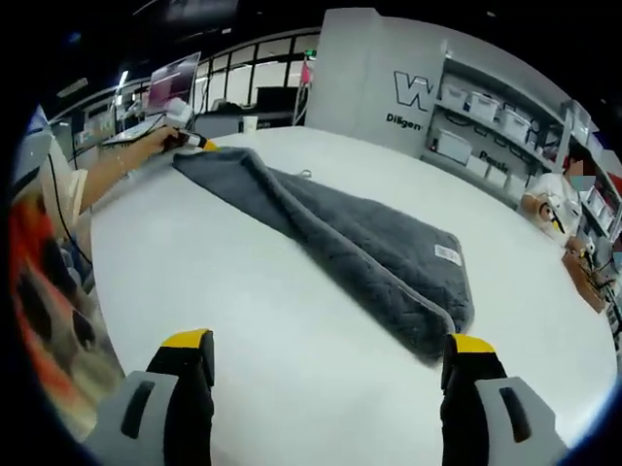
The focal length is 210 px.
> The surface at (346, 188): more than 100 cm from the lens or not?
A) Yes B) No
B) No
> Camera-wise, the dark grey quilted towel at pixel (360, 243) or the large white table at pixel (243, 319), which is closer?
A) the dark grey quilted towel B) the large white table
B) the large white table
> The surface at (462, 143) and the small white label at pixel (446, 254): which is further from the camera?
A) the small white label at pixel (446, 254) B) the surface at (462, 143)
B) the surface at (462, 143)
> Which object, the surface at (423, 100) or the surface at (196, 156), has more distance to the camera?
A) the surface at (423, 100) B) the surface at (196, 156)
A) the surface at (423, 100)
